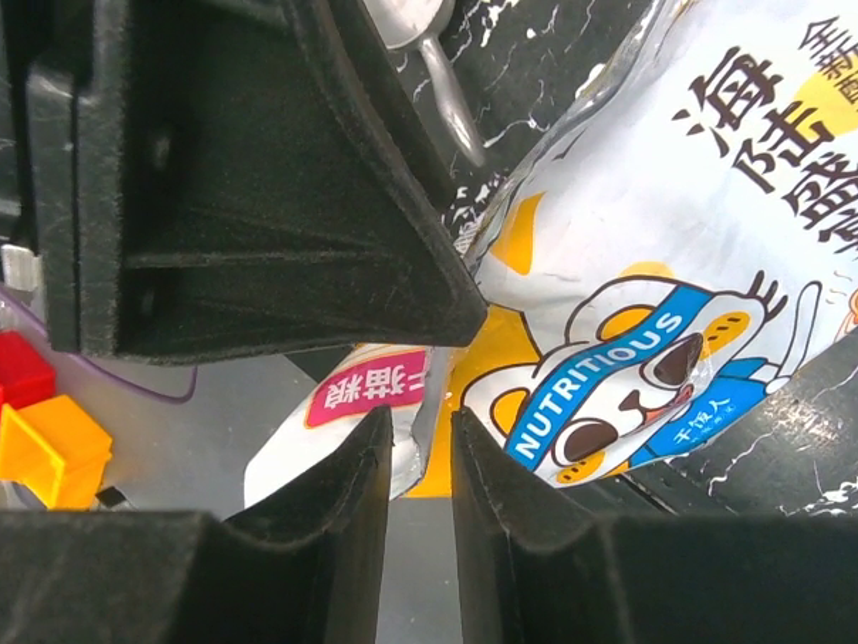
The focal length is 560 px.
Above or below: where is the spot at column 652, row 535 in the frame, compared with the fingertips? below
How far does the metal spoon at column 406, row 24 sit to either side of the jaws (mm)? left by 12
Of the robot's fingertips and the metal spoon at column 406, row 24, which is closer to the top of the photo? the metal spoon at column 406, row 24
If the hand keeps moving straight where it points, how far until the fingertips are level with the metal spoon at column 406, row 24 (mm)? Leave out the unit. 339
